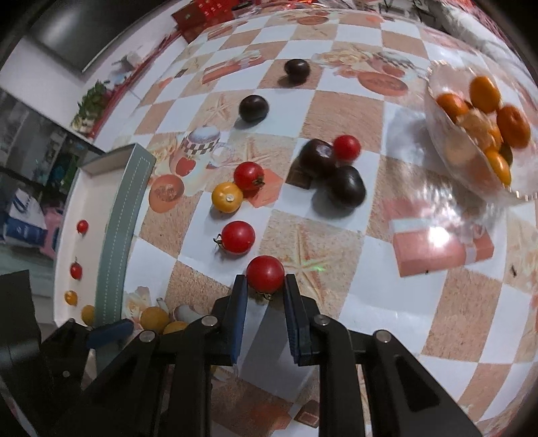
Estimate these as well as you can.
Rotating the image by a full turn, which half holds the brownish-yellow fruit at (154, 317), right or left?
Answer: left
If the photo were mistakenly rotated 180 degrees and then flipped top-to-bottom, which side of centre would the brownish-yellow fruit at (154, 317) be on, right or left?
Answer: right
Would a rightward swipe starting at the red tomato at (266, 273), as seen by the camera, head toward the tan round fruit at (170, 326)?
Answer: no
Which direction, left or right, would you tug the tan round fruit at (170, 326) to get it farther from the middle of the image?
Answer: left
